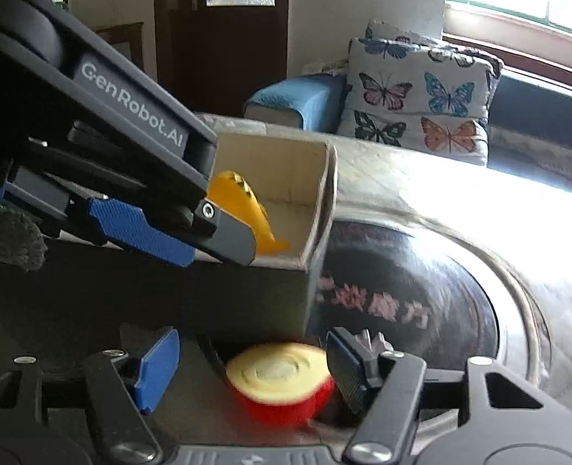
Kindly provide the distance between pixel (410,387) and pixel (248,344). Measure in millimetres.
171 millimetres
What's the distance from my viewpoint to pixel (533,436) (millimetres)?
55 millimetres
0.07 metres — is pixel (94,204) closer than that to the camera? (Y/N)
N
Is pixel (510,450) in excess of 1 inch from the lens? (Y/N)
Y
